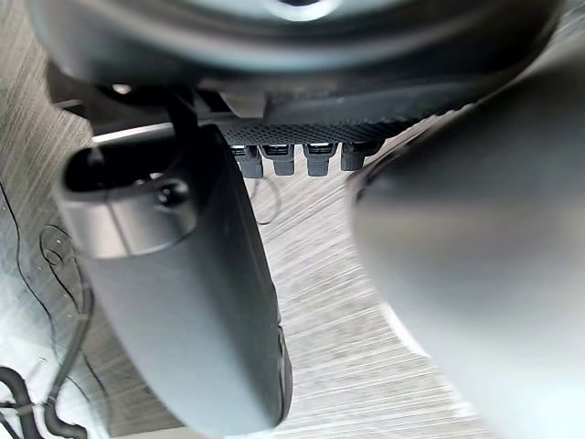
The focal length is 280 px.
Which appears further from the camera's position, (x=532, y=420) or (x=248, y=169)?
(x=248, y=169)

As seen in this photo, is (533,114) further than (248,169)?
No

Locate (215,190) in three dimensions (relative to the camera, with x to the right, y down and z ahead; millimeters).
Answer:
(-15, -6, 49)

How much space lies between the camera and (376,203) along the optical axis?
85mm

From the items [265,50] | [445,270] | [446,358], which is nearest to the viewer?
[265,50]

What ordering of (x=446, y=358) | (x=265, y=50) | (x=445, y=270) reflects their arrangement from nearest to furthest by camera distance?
(x=265, y=50)
(x=445, y=270)
(x=446, y=358)

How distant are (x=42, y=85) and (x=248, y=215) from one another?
4.629 feet

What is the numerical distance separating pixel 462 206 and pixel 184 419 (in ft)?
0.25

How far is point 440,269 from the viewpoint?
0.216 feet

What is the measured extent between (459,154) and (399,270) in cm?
3.3

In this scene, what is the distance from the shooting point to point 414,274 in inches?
2.82

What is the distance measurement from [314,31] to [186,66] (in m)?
0.02

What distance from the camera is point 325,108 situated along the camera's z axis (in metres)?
0.06

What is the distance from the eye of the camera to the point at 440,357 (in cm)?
9.9

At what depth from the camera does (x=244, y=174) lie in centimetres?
12.7

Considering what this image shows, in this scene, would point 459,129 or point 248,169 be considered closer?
point 459,129

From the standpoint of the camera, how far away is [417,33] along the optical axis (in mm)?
42

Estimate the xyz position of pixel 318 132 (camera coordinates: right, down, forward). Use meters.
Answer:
(0.007, -0.029, 0.088)

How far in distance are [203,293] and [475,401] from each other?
100mm

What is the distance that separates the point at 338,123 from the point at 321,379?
981 mm

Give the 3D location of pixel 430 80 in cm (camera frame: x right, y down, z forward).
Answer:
(2.4, -2.6, 5.0)

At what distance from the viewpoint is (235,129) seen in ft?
0.25

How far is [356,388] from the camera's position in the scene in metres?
0.85
